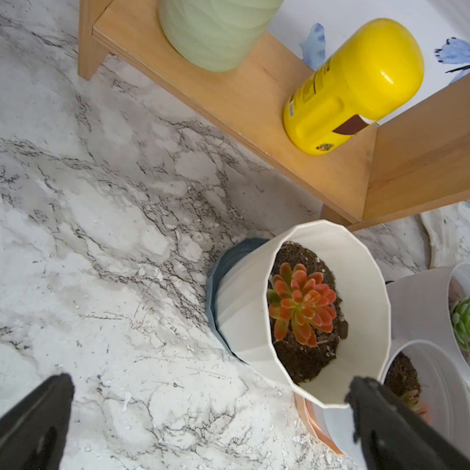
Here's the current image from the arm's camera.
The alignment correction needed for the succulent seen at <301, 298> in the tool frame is 7.7 centimetres right and 7.8 centimetres down.
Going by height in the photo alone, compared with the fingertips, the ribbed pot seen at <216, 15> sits higher.
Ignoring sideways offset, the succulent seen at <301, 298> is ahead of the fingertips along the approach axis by 13.5 centimetres.
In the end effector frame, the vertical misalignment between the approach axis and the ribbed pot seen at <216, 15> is 12.2 centimetres up.
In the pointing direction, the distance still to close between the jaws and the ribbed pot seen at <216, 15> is 22.5 centimetres.
